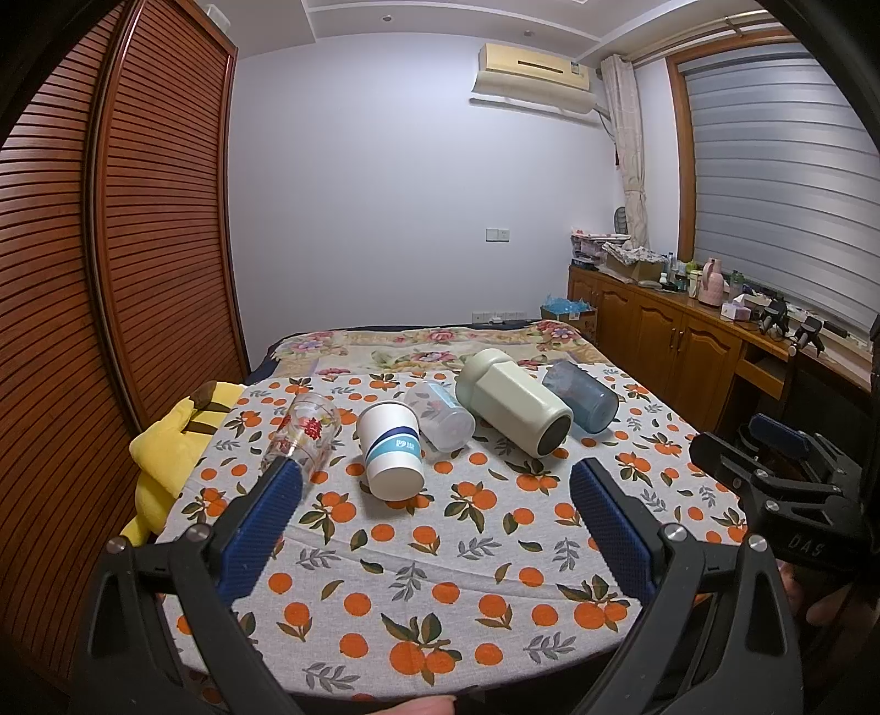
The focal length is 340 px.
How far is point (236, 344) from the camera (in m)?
1.204
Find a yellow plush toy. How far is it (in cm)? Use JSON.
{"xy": [169, 447], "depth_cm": 43.0}
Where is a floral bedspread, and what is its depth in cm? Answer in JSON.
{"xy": [539, 344], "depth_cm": 145.0}
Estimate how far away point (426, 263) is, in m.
2.226
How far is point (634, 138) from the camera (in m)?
1.646
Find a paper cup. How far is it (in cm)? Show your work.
Location: (386, 425)
Opposite edges: (363, 454), (420, 447)
Span in the image = √((420 − 363)² + (454 − 447)²) = 57 px
True span ≈ 5.5 cm
Distance from the camera = focal length × true span / span in the image = 340 × 5.5 / 57 = 32.8 cm
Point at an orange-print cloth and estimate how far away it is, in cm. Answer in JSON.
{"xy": [484, 582], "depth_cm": 22.3}
